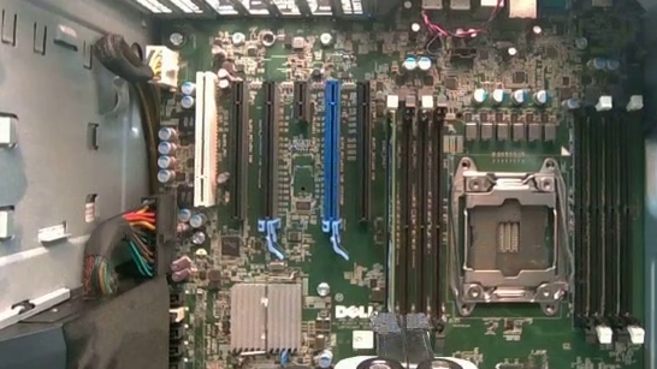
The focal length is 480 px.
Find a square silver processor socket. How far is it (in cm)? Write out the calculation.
Pixel: (510, 236)
Opposite edges: (510, 172), (510, 302)
Size in the image = 302 - 172 = 130 px
Actual size ≈ 8.4 cm
Depth = focal length × actual size / size in the image = 480 × 8.4 / 130 = 31.0 cm
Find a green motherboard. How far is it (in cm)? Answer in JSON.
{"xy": [296, 55], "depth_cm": 31.7}
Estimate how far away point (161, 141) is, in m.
0.312
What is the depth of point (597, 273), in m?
0.309
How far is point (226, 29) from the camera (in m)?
0.317
